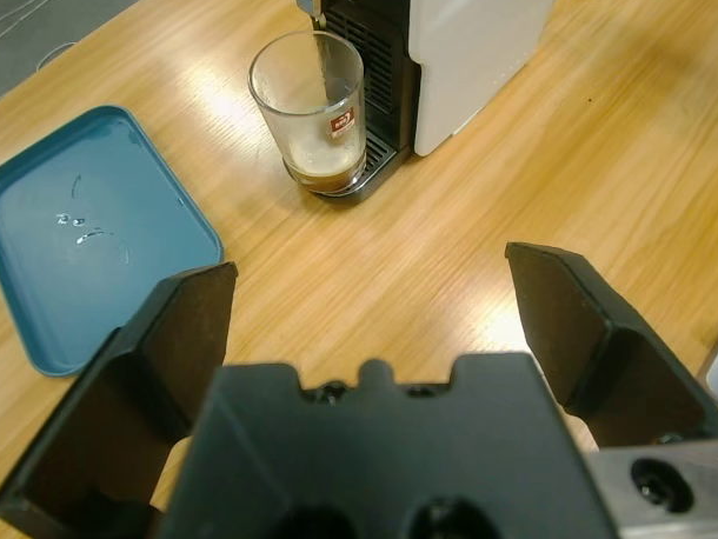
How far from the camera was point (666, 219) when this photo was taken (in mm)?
287

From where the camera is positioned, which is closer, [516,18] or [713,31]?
[516,18]

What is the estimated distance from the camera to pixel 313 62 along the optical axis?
0.272 meters

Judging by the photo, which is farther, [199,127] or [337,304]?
[199,127]

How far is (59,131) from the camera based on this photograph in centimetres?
35.4

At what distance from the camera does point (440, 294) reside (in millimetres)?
277

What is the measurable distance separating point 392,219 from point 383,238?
0.020 meters

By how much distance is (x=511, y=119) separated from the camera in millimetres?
337

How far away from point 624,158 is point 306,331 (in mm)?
321

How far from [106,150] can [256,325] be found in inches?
9.52

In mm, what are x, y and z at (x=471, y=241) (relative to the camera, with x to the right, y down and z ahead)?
(94, -23, 292)

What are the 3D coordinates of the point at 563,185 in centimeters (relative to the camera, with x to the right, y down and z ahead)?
(18.0, -7.4, 30.6)

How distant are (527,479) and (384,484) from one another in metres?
0.017

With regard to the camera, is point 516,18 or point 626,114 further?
point 626,114

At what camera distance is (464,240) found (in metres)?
0.293

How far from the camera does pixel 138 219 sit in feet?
1.056

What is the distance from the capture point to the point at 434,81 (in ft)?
0.822
